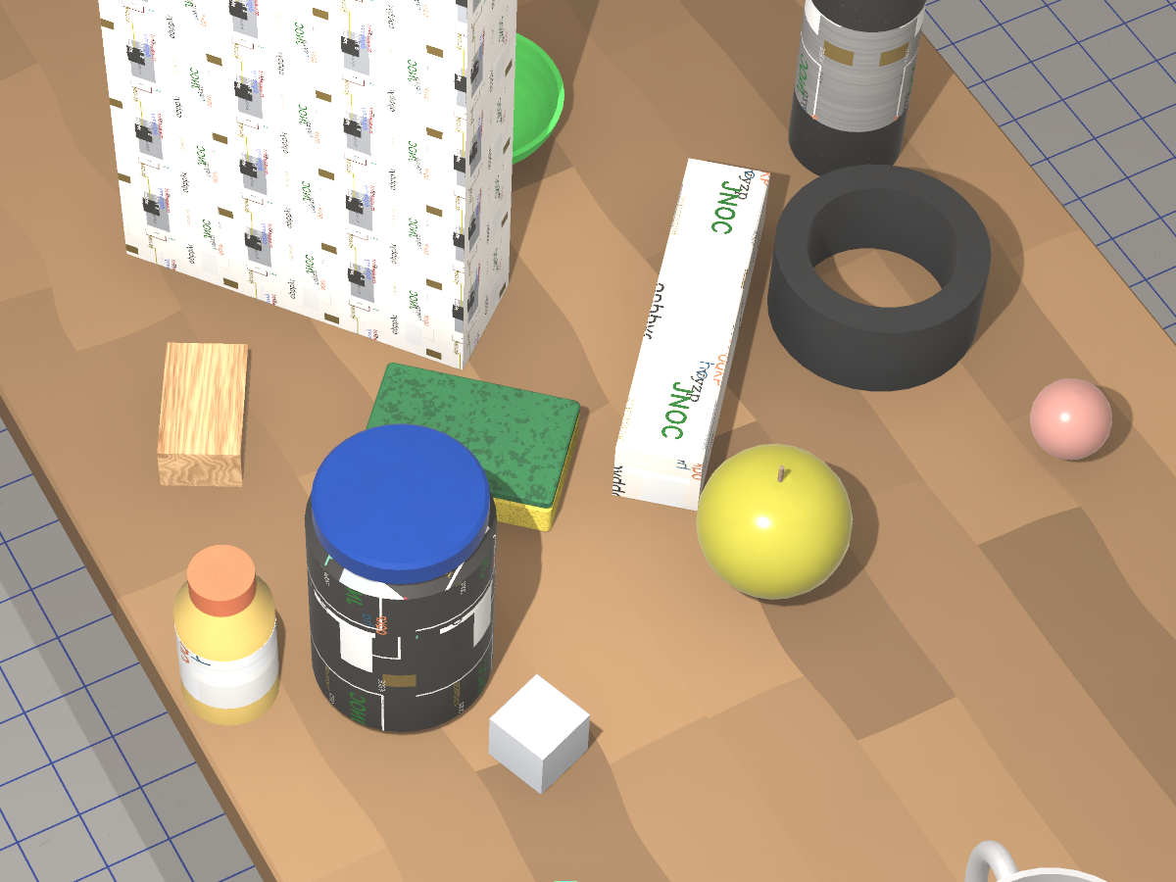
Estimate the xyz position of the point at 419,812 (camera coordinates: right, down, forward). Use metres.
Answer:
(-0.076, 0.169, 1.581)

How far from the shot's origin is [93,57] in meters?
1.841

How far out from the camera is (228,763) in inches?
62.70

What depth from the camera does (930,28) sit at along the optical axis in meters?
2.988

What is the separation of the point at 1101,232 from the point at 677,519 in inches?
49.51

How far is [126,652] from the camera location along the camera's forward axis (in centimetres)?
259.0

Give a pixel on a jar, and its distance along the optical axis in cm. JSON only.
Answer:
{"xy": [401, 577], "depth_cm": 150.1}

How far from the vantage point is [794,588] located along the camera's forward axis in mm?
1623

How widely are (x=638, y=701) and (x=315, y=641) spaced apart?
0.155m

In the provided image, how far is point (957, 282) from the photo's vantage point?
1.712 m

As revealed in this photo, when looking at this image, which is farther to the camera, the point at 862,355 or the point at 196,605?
the point at 862,355

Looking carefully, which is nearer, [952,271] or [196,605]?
[196,605]

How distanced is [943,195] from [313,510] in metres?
0.408

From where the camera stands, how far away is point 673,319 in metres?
1.701

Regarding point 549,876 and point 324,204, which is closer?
point 549,876

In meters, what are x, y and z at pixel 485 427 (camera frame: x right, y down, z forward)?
(-0.049, -0.006, 1.677)

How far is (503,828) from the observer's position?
1.578 m

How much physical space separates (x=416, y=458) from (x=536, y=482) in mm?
140
